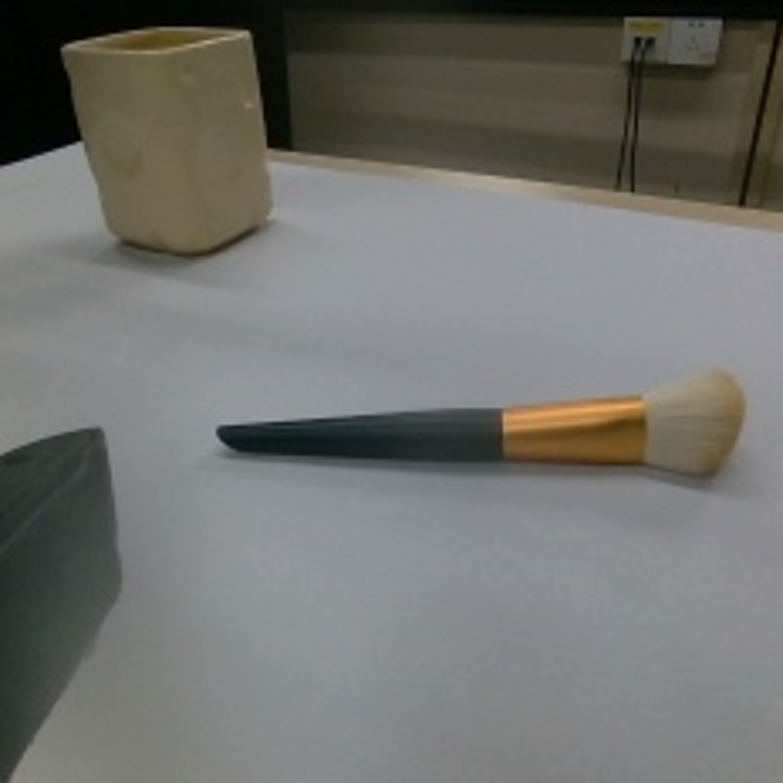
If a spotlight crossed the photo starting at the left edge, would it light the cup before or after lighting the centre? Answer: before
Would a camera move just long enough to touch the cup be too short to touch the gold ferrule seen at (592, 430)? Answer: no
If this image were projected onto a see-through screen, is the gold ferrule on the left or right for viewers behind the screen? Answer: left
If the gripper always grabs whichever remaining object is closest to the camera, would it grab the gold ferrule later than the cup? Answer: no
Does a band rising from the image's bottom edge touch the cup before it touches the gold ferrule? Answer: no
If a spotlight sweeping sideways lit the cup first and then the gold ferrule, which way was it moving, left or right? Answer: right
